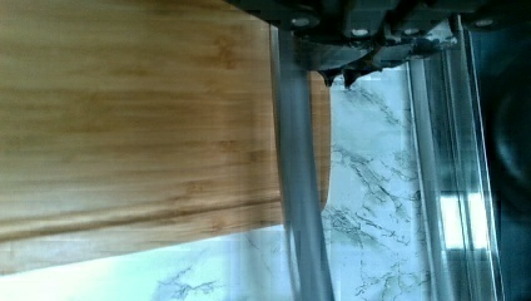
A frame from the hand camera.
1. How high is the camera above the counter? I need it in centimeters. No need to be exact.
Approximately 23 centimeters
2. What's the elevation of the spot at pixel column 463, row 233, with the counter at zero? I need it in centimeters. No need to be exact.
Approximately 3 centimeters
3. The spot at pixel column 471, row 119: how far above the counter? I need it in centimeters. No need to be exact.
Approximately 5 centimeters
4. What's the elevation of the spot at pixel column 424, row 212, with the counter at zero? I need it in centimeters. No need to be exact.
Approximately 0 centimeters
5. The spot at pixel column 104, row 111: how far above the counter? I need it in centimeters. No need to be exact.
Approximately 2 centimeters
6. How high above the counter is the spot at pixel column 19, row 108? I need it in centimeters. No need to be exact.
Approximately 2 centimeters
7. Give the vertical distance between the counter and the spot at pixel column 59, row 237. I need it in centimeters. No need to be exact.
Approximately 2 centimeters
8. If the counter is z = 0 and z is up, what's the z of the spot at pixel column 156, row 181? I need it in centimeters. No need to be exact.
Approximately 2 centimeters
